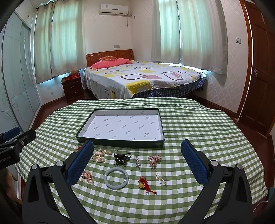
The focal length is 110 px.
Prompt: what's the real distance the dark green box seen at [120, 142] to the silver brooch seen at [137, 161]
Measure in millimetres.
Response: Roughly 88 millimetres

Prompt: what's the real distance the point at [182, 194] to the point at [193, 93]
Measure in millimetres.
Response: Roughly 1875 millimetres

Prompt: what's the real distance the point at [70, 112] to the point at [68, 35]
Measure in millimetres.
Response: Roughly 2362 millimetres

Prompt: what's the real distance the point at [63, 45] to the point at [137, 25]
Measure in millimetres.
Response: Roughly 1980 millimetres

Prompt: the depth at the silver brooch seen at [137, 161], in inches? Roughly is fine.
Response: Roughly 12 inches

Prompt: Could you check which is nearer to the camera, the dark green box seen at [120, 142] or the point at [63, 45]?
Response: The dark green box seen at [120, 142]

